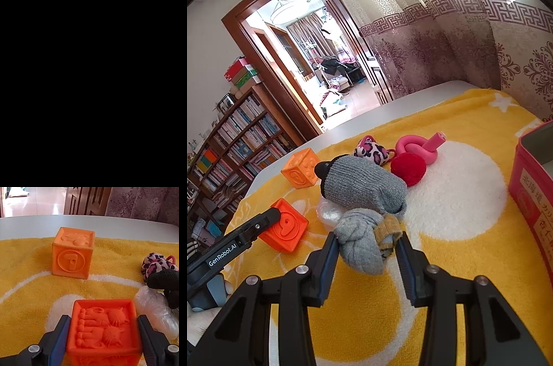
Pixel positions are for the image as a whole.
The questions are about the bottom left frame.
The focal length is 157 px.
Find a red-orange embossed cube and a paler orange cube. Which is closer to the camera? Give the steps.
Red-orange embossed cube: pixel (104, 335), depth ≈ 10.3 cm
Paler orange cube: pixel (74, 256), depth ≈ 20.0 cm
Comparison: 10.3 < 20.0
Closer: red-orange embossed cube
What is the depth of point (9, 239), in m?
0.256
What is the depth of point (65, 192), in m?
2.703
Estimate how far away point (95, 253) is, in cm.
27.6
